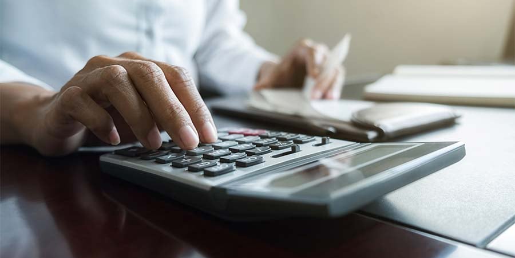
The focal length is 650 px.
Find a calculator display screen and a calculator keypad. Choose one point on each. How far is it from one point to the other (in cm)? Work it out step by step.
Calculator display screen: at (333, 171), depth ≈ 30.3 cm
Calculator keypad: at (224, 152), depth ≈ 35.6 cm
Difference across the image ≈ 5.4 cm
Depth difference = 35.6 − 30.3 = 5.3 cm
Total distance = √(difference across the image² + depth difference²) = √(5.4² + 5.3²) = 7.6 cm
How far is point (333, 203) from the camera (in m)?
0.258
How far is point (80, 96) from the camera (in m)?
0.394
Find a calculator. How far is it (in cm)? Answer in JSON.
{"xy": [280, 171], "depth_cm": 31.8}
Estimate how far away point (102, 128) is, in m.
0.398
